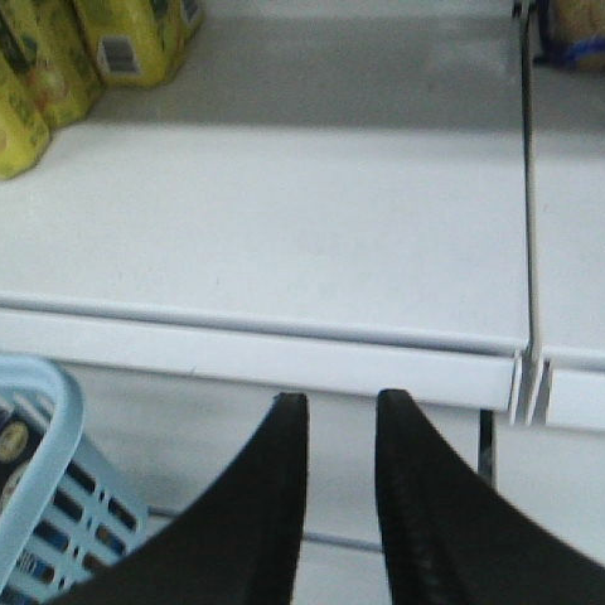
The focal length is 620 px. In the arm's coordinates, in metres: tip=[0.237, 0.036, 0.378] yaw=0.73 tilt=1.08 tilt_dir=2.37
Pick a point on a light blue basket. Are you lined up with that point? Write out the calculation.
Light blue basket: at (103, 523)
Where the gripper would land if lowered straight down: (371, 592)
Error right in the image ≈ -0.162 m
Error up in the image ≈ 0.074 m
Image right, in the arm's axes = (cos(yaw), sin(yaw)) = (cos(0.73), sin(0.73)) = (0.745, 0.667)
Image up, in the arm's axes = (-sin(yaw), cos(yaw)) = (-0.667, 0.745)
Move = error right · image right + error up · image up = -0.162 · (0.745, 0.667) + 0.074 · (-0.667, 0.745) = (-0.170, -0.053) m
Target = tip + move = (0.237, 0.036) + (-0.170, -0.053) = (0.067, -0.017) m
Distance to move = √((-0.170)² + (-0.053)²) = 0.178 m
Lined up (within 0.02 m)? 0.178 ≥ 0.02, so no
